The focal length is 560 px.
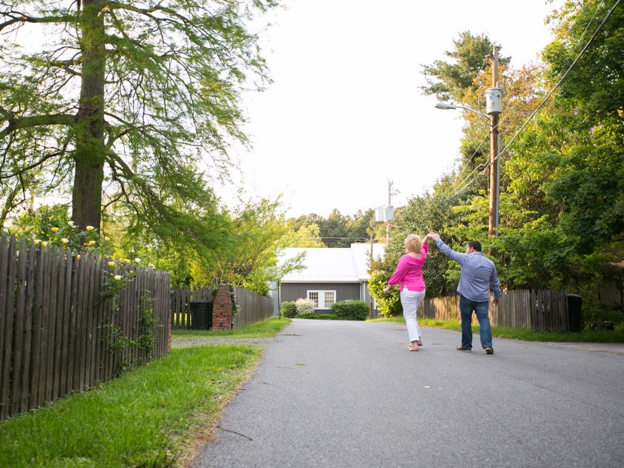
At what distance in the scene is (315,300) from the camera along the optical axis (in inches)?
1829

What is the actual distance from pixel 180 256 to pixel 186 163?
2.16m

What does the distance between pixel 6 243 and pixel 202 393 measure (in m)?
2.16

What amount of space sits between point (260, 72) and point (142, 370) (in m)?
6.54

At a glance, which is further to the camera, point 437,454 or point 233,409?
point 233,409

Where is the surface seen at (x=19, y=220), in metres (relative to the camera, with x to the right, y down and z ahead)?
(-5.92, -0.28, 11.12)

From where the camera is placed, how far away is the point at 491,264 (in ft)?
30.3

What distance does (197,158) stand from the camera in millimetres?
11125

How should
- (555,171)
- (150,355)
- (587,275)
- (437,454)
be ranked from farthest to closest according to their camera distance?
1. (587,275)
2. (555,171)
3. (150,355)
4. (437,454)

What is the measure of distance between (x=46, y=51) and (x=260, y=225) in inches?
395

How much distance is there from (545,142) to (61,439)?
14.8 meters

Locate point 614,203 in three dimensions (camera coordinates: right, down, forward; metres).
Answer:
(6.64, -0.68, 12.41)

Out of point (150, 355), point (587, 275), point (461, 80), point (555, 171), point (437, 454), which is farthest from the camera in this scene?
point (461, 80)

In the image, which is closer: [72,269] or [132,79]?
[72,269]

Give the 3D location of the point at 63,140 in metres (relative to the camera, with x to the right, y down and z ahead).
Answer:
(-4.49, -1.70, 9.94)

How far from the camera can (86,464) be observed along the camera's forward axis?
3.13 m

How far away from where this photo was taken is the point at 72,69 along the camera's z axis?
1047 cm

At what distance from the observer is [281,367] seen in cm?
740

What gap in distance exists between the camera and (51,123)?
10.0 m

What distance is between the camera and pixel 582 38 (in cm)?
1326

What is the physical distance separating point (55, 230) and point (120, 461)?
12.3ft

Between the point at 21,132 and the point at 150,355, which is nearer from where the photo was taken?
the point at 150,355

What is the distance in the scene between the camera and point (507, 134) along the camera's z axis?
31.0 meters
